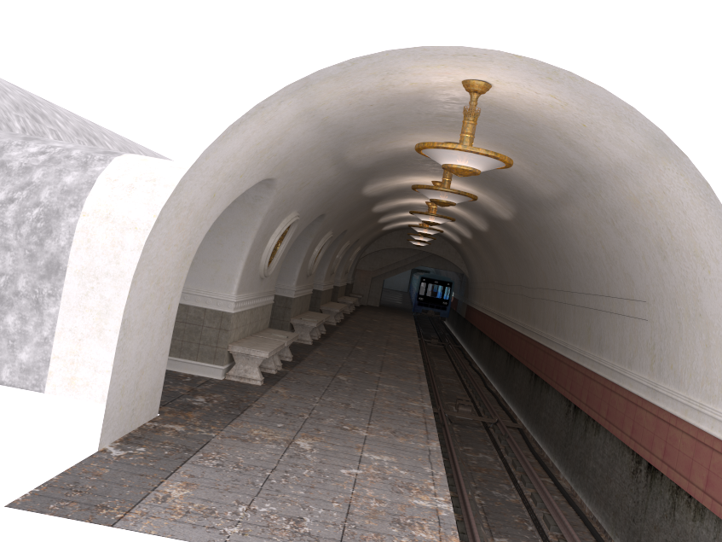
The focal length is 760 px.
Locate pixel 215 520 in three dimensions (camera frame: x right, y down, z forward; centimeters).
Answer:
(-105, 180, 549)

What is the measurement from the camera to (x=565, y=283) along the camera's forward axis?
1405 centimetres

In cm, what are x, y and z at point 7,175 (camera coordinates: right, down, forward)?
(-398, -108, 865)

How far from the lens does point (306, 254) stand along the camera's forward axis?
17.0 meters

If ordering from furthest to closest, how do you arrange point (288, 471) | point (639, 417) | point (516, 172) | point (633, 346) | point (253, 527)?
1. point (516, 172)
2. point (633, 346)
3. point (639, 417)
4. point (288, 471)
5. point (253, 527)

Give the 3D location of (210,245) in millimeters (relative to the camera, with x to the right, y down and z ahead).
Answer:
(-2151, -367, 10932)

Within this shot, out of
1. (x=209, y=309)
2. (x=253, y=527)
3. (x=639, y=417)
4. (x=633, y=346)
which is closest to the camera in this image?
(x=253, y=527)

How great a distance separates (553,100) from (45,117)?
27.0 feet

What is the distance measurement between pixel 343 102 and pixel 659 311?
4508 millimetres

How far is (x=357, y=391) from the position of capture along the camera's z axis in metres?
12.0

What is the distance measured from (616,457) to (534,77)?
5.89 m

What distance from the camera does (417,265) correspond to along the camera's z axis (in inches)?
1487

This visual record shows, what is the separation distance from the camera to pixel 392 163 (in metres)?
13.3

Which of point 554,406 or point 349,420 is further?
point 554,406

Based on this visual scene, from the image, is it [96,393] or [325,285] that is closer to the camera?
[96,393]

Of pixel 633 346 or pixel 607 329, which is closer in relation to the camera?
pixel 633 346

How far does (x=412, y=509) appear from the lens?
6517 mm

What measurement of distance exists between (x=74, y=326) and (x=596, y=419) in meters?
7.49

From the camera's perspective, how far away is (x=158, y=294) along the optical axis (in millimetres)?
7445

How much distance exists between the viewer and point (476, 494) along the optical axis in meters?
11.5

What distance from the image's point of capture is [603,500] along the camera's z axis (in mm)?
10617

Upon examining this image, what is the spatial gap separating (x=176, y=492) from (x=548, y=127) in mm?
5459

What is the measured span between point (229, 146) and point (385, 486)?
137 inches
